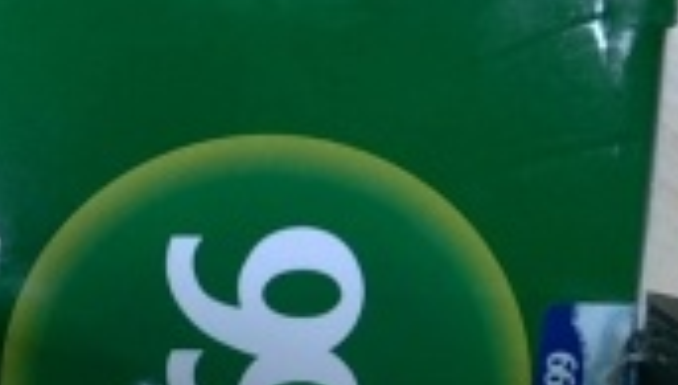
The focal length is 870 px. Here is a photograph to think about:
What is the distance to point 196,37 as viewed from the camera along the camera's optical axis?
7.8 centimetres

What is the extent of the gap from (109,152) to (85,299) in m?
0.014

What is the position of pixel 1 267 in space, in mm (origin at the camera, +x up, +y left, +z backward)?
(-7, 32, -79)

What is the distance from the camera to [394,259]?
82mm

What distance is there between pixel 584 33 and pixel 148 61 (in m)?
0.038

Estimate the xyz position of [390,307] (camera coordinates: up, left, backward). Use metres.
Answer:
(-0.011, -0.005, -0.083)

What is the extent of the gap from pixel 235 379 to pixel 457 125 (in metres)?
0.031

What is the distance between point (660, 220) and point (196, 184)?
0.116m

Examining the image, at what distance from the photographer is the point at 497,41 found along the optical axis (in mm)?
80

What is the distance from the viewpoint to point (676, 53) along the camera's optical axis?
16.9 cm

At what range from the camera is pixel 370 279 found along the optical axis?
0.270 ft

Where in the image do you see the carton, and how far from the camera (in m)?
[275,355], 0.082 m

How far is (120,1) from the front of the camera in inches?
3.01

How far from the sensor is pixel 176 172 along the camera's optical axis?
0.079 metres

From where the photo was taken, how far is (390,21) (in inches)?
3.12
